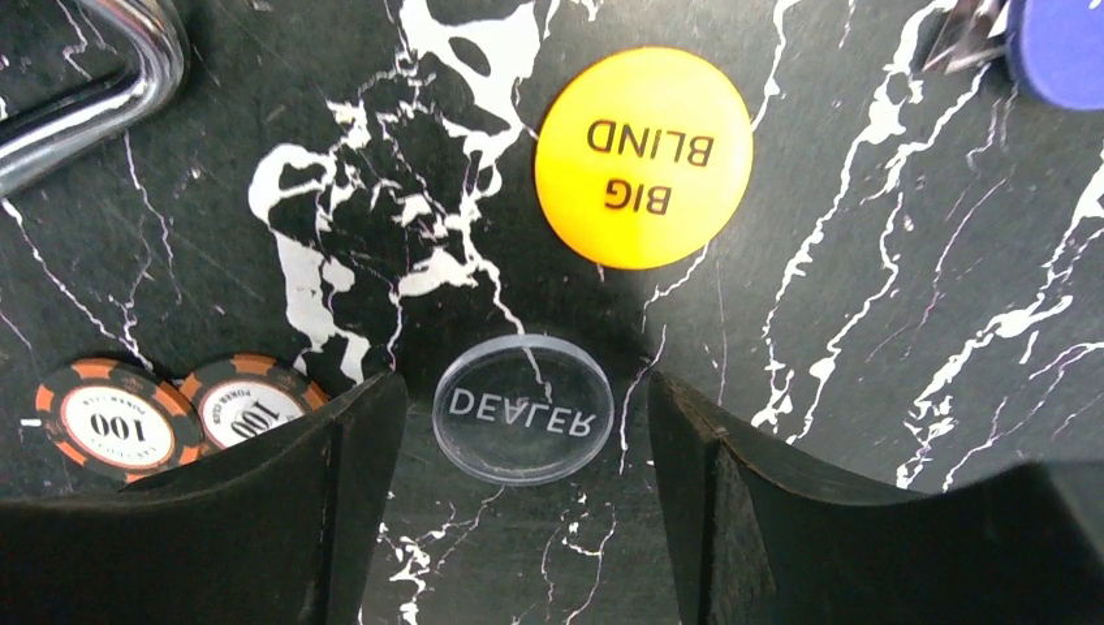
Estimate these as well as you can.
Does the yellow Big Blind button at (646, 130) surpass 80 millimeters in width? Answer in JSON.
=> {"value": false}
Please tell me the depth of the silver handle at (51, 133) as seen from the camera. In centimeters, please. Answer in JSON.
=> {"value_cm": 10.6}
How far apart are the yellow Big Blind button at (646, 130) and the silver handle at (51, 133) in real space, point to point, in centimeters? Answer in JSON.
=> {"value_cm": 11.6}
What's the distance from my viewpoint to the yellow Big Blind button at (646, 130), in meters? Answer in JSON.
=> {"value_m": 0.121}
